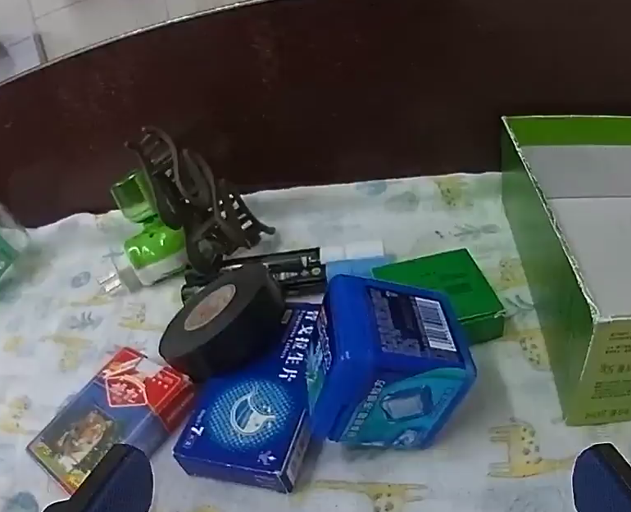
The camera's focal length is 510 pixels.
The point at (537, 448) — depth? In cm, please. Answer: About 19.8 centimetres from the camera.
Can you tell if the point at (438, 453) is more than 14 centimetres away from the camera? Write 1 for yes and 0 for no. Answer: 1
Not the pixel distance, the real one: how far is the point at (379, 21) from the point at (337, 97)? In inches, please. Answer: About 2.4 inches, straight-line.
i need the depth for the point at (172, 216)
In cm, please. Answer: Maybe 29.8 centimetres.
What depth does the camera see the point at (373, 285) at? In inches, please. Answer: I'd say 8.0 inches.
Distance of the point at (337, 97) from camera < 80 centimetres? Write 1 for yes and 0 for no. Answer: 1
